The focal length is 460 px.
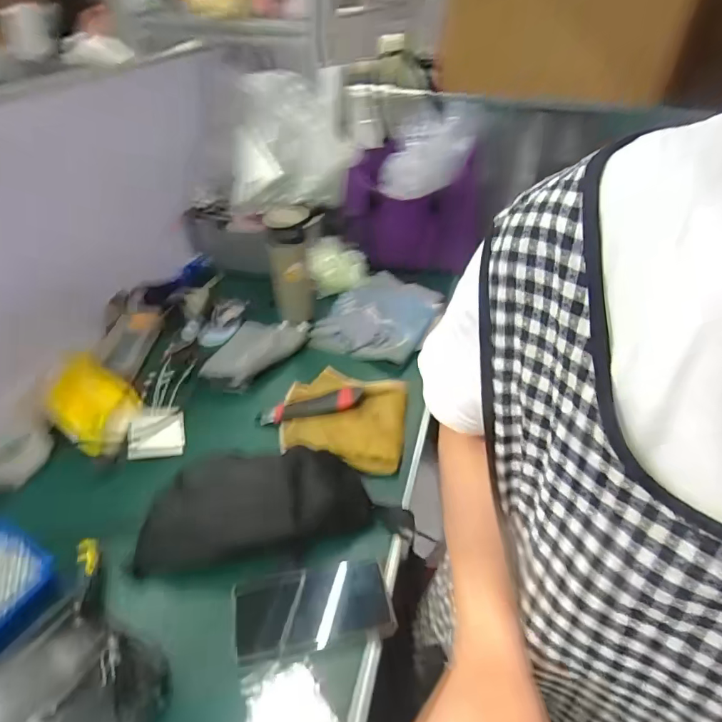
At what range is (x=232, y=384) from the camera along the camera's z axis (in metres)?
0.75

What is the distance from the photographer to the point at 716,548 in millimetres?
179

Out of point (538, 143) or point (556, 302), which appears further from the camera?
point (538, 143)

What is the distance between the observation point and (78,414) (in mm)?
638

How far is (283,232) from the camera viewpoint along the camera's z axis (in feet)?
2.52

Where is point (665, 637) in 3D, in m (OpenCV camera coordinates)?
(0.138, 0.125, 0.207)

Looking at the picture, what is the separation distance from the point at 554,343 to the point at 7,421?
0.79 meters

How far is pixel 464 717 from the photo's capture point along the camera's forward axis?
22.1cm

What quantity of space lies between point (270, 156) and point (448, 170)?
1.203 ft

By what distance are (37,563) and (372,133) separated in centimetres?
98.1

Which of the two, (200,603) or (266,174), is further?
(266,174)

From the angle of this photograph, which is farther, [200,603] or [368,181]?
[368,181]

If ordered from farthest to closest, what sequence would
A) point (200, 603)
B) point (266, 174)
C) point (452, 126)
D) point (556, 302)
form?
point (266, 174) > point (452, 126) > point (200, 603) > point (556, 302)

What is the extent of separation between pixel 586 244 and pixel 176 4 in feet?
4.11

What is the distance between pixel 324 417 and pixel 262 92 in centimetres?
62.9

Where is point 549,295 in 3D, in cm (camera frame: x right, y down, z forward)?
(9.6, -3.3, 23.4)

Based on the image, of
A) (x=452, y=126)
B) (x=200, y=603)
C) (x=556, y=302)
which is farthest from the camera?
(x=452, y=126)

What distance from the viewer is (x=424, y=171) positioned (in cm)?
89.6

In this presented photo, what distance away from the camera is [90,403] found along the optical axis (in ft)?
2.15

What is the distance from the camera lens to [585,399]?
0.701 feet

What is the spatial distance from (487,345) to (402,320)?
1.943 ft

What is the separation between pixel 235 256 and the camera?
3.476 feet

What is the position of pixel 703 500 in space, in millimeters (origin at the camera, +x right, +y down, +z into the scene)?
(138, 56, 185)
